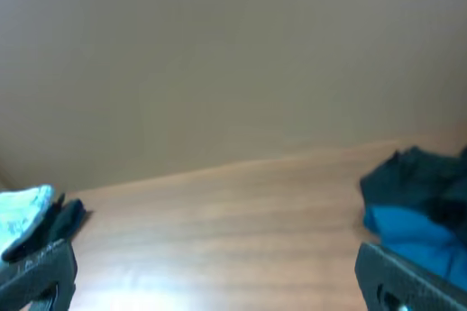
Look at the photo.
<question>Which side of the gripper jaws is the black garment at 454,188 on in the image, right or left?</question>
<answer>right</answer>
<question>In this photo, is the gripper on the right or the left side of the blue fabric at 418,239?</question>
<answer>left</answer>
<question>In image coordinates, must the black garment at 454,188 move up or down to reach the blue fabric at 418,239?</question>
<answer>down</answer>
